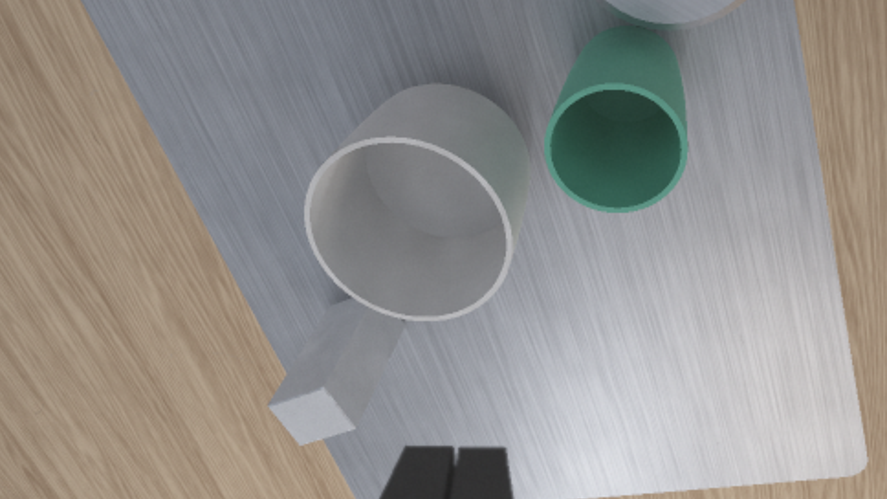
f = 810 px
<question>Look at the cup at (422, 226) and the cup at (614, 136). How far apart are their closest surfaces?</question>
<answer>3 centimeters</answer>
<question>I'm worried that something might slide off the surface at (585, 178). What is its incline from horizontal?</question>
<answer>89 deg</answer>
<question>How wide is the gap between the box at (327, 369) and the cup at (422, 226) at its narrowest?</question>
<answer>5 centimeters</answer>
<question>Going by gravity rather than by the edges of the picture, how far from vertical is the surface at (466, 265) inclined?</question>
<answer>3 deg</answer>
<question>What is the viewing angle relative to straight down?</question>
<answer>36 deg</answer>
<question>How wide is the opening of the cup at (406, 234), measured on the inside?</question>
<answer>9 centimeters</answer>
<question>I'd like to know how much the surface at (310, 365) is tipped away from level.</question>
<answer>90 deg</answer>
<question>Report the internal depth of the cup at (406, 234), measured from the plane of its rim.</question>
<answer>7 centimeters</answer>
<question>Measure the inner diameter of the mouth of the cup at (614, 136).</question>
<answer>5 centimeters</answer>
